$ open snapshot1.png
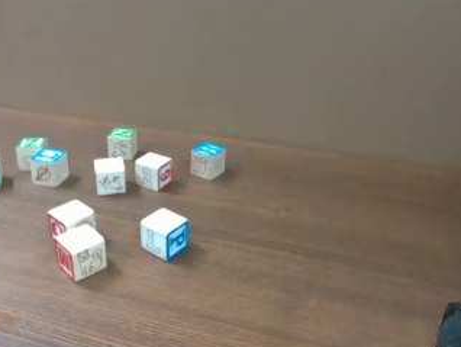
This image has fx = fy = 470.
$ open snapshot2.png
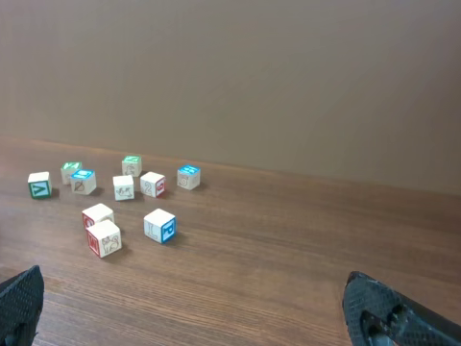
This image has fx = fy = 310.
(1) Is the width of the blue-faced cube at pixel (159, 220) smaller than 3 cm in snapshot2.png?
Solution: no
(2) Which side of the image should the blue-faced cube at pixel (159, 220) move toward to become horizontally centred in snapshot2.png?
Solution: right
